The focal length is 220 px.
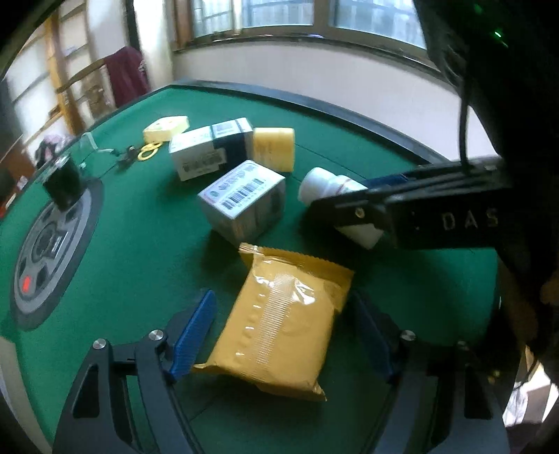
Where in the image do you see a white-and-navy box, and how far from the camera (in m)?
(210, 150), 0.173 m

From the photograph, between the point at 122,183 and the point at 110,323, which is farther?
the point at 122,183

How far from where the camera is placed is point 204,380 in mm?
93

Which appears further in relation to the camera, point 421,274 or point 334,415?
point 421,274

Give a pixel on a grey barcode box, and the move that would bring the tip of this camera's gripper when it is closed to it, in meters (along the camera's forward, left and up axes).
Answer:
(245, 199), offset (-0.010, 0.020, 0.057)

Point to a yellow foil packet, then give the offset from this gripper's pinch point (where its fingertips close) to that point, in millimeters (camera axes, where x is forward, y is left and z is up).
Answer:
[283, 314], offset (-39, -1, 1)

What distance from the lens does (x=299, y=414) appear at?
0.084 metres

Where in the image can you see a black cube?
(63, 182)

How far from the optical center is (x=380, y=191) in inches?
3.53

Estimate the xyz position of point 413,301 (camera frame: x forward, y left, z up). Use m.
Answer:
(0.118, -0.087, -0.041)

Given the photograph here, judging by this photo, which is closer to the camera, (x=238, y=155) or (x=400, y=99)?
(x=238, y=155)

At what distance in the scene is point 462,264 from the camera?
0.434 ft

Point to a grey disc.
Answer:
(45, 251)

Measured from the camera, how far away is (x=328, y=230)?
15.1 centimetres

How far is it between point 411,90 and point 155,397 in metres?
0.994

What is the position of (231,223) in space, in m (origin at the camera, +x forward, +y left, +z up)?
(0.118, 0.028, 0.008)

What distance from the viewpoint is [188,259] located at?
5.42 inches

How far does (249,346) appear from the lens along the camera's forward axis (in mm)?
82

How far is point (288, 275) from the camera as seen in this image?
10.5 centimetres

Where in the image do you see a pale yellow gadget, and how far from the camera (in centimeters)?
(168, 127), 23.1 centimeters

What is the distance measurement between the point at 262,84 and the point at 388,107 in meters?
0.728

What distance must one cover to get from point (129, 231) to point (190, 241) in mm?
66

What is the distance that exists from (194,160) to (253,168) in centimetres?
7.5
